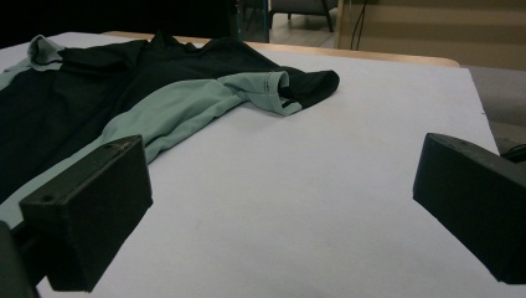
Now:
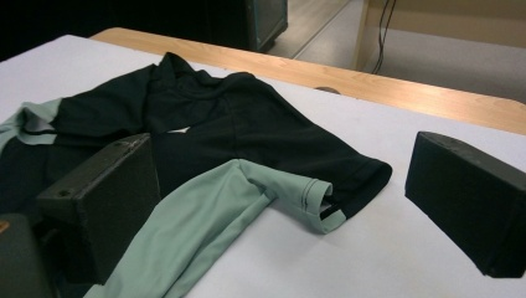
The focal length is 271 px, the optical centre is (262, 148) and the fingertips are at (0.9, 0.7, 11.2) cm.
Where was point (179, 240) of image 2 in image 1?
[164, 113]
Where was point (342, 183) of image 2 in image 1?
[300, 89]
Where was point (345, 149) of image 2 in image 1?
[304, 74]
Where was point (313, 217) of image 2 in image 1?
[273, 97]
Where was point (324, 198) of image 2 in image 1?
[281, 85]
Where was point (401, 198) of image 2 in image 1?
[347, 98]
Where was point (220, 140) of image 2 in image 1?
[201, 68]
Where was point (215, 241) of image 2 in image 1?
[194, 117]
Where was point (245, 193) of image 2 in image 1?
[220, 93]
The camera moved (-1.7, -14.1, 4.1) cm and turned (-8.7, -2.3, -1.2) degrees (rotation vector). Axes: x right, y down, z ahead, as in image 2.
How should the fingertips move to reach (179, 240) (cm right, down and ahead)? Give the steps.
Match in image 1: (164, 113)
Lens distortion: small
Corrected for the turn = (164, 113) rotated by (8.7, 2.3, 1.2) degrees = (174, 69)
Shift in y = 69 − 240 = -171 px
Pixels from centre = 69 − 148 = -79 px
Depth = (focal length × move down − pixels from centre × move ahead) / shift = (271 × (-14.1) − (-79) × 4.1) / (-171) = (-3821.1 − (-323.9)) / (-171) = -3497.2 / (-171) = 20.5 cm
Right of the camera = (x − centre x) × depth / focal length = (179 − 262) × 20.5 / 271 = -6.3 cm
Down from the camera = (y − centre y) × depth / focal length = (240 − 148) × 20.5 / 271 = 7.0 cm
Offset = (right, down, depth) − fingertips = (-6.3, 7.0, 20.5) − (0.9, 0.7, 11.2) = (-7.2, 6.3, 9.3) cm
Between the fingers? no
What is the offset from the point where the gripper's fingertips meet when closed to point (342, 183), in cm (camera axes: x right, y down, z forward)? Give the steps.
Match in image 1: (300, 89)
Lens distortion: small
Corrected for the turn = (300, 89) rotated by (8.7, 2.3, 1.2) degrees = (315, 44)
Shift in y = 44 − 183 = -139 px
Pixels from centre = 44 − 148 = -104 px
Depth = (focal length × move down − pixels from centre × move ahead) / shift = (271 × (-14.1) − (-104) × 4.1) / (-139) = (-3821.1 − (-426.4)) / (-139) = -3394.7 / (-139) = 24.4 cm
Right of the camera = (x − centre x) × depth / focal length = (342 − 262) × 24.4 / 271 = 7.2 cm
Down from the camera = (y − centre y) × depth / focal length = (183 − 148) × 24.4 / 271 = 3.2 cm
Offset = (right, down, depth) − fingertips = (7.2, 3.2, 24.4) − (0.9, 0.7, 11.2) = (6.3, 2.5, 13.2) cm
Between the fingers? no
